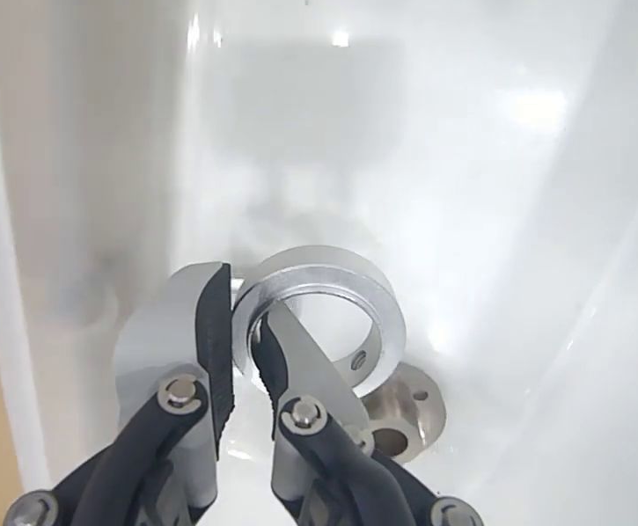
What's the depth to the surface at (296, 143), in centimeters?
Estimated at 16.0 cm.
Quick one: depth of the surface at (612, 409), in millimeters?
Roughly 200 mm from the viewpoint.
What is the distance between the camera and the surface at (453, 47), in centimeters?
About 14.9 cm from the camera.
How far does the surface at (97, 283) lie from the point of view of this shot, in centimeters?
I'd estimate 12.5 cm.
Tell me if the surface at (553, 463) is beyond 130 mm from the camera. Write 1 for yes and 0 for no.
1
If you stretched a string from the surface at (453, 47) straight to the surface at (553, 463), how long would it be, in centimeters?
Best guess: 19.0 cm.
